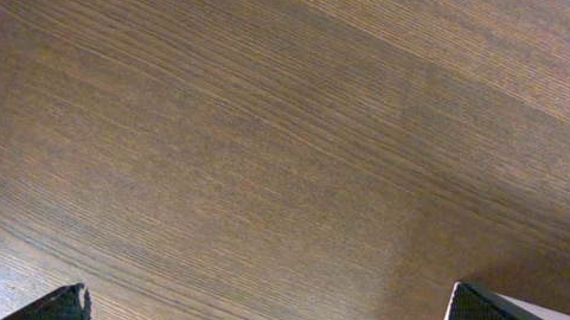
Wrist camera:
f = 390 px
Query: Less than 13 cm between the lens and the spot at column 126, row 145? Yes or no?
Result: no
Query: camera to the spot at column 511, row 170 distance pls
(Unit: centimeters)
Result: about 32 cm
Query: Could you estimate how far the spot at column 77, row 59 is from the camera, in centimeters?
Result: about 31 cm
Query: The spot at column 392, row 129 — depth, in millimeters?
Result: about 316 mm
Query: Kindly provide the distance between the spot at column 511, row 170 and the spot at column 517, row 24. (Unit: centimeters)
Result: about 12 cm
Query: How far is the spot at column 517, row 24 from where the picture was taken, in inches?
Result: about 13 in
